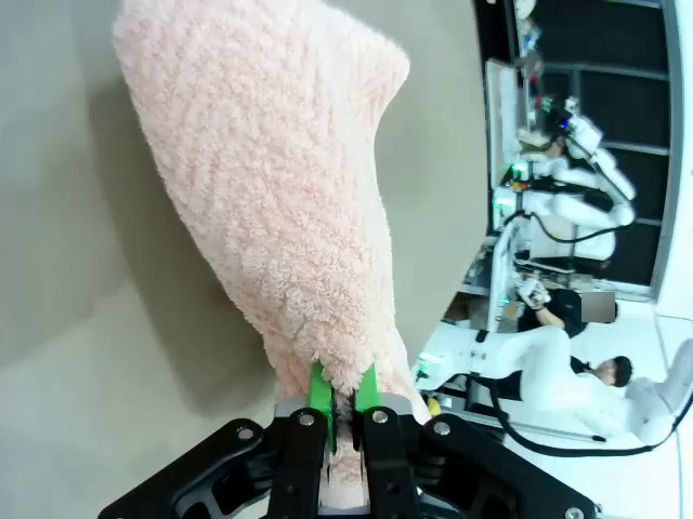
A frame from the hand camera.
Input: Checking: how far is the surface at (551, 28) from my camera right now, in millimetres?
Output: 3284 millimeters
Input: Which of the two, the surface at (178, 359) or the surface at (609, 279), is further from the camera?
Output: the surface at (609, 279)
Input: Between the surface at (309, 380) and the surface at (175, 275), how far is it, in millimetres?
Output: 98 millimeters
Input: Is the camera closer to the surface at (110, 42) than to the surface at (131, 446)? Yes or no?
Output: yes
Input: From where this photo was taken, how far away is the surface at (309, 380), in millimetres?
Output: 134 millimeters
